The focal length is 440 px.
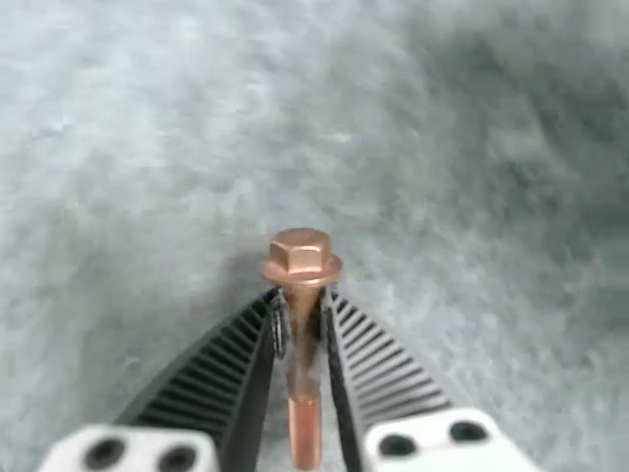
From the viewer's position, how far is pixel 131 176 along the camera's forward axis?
182 mm

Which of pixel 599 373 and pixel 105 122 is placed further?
pixel 105 122

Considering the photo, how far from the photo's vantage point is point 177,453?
7.1cm

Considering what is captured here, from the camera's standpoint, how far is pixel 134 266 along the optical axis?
0.589 feet

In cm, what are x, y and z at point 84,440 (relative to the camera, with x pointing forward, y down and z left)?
(7.0, 3.3, 3.7)

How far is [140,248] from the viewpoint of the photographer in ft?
0.588

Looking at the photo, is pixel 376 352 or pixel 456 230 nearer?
pixel 376 352

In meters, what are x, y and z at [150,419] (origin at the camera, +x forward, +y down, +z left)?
(0.081, 0.034, 0.030)

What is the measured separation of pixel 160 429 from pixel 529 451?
0.117 metres

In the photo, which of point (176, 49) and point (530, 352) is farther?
point (176, 49)

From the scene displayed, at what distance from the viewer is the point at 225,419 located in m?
0.082

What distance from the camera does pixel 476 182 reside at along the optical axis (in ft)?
0.480

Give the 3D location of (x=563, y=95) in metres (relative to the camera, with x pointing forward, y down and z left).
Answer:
(0.140, -0.044, -0.078)

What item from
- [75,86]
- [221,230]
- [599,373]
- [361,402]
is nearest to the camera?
[361,402]

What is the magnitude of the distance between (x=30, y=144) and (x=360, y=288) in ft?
0.520

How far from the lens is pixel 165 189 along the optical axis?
0.177m

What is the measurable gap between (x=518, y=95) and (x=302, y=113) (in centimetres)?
7.3

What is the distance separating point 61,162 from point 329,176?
0.391 ft

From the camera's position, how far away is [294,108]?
16.4cm

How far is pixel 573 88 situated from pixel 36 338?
0.741ft

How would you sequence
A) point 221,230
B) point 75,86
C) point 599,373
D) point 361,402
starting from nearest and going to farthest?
point 361,402 → point 599,373 → point 221,230 → point 75,86

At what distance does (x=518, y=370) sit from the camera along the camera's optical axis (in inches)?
5.55

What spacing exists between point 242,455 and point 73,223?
0.473 feet
